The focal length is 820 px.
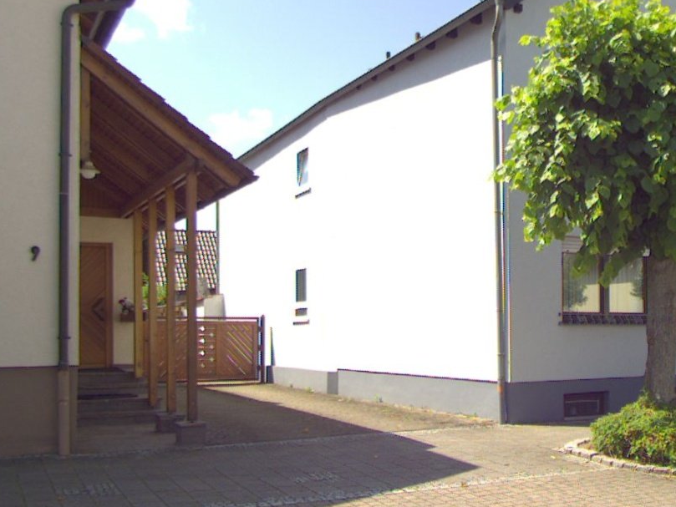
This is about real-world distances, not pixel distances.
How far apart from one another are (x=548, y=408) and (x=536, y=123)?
500 centimetres

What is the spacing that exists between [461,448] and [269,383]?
8.82 m

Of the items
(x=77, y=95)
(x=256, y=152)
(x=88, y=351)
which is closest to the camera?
(x=77, y=95)

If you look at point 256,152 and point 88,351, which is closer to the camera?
point 88,351

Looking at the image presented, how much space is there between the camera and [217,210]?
26283 millimetres

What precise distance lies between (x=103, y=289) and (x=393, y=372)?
5.29m

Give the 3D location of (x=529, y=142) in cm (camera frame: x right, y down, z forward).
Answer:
(219, -121, 929)

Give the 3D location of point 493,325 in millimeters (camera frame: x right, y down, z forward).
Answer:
(2343, 1031, 12121)

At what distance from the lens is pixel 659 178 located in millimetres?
8881

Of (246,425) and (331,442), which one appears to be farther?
(246,425)

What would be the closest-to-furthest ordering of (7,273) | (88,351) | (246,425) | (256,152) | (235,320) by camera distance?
1. (7,273)
2. (246,425)
3. (88,351)
4. (235,320)
5. (256,152)

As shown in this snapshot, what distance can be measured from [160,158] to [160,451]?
169 inches

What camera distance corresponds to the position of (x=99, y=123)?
12.5 m

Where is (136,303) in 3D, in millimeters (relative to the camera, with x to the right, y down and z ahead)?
(-3230, 801, 13775)

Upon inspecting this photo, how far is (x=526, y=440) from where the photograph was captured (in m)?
9.76

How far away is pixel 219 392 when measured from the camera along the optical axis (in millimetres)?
15750

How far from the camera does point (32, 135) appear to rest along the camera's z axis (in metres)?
9.72

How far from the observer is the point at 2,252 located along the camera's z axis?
31.2ft

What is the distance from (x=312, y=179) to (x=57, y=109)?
9227 millimetres

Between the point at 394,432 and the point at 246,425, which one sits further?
the point at 246,425

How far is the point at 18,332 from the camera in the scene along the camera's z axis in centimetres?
951

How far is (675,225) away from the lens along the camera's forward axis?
9.39m

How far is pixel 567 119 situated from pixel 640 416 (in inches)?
128
